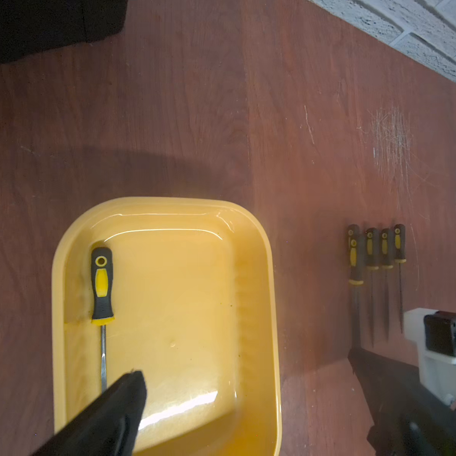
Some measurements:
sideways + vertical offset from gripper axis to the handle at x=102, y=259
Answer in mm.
Left: 143 mm and down: 32 mm
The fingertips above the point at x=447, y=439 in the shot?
Yes
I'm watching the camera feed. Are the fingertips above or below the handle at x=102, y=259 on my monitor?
Below
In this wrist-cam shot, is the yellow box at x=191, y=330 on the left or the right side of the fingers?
Left
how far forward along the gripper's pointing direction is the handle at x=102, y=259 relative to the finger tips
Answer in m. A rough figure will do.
Roughly 0.13 m
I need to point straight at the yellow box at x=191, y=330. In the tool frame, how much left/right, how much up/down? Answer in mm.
Left: 77 mm and down: 116 mm
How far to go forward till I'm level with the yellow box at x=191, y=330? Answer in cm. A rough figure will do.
Roughly 13 cm
